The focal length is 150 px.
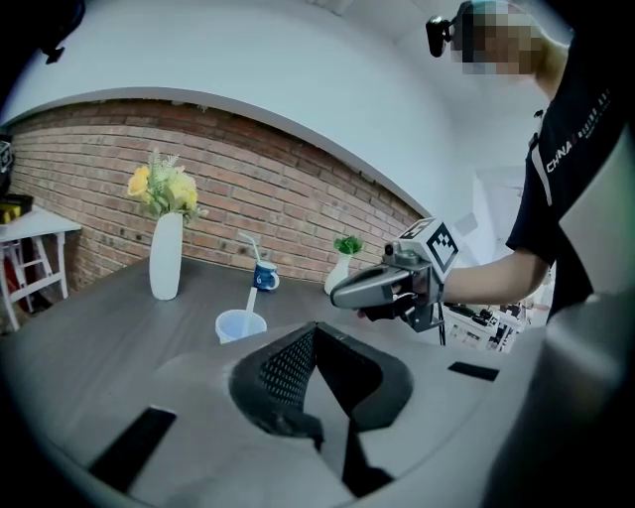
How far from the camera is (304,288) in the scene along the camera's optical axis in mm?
675

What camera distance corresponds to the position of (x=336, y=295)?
0.609 ft

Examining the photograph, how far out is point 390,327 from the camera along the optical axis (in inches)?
19.61

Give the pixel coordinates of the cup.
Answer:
(241,324)

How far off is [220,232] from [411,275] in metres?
0.701

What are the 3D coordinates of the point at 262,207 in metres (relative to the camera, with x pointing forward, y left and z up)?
(0.652, 0.252, 0.201)

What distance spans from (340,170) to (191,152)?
74.6cm

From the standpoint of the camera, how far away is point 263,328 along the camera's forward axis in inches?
8.41

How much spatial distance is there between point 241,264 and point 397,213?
42.16 inches

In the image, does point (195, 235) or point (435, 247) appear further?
point (195, 235)

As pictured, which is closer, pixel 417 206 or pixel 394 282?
pixel 394 282

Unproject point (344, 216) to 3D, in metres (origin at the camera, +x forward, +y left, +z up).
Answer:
(0.839, -0.158, 0.199)

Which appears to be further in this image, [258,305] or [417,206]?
[417,206]

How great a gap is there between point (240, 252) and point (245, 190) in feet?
0.935

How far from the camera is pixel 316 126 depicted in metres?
0.539

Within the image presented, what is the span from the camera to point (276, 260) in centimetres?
72.3

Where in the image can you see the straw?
(252, 299)

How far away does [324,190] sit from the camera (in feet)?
2.494

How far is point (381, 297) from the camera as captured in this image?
172 mm
